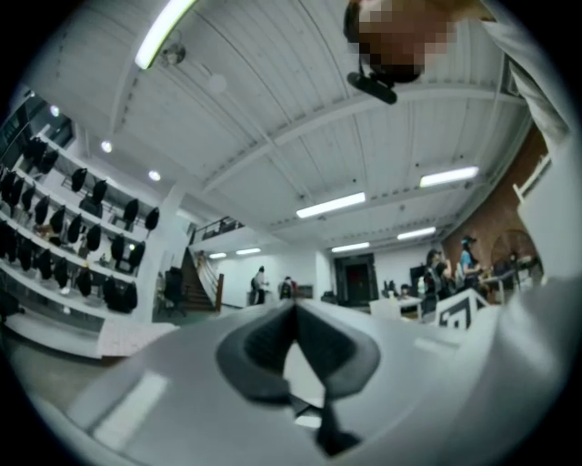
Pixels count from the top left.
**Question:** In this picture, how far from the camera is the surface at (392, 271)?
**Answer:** That's 467.2 cm.

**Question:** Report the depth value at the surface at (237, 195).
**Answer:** Close to 263.7 cm.

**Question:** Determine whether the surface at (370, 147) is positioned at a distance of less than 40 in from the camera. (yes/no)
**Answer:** no

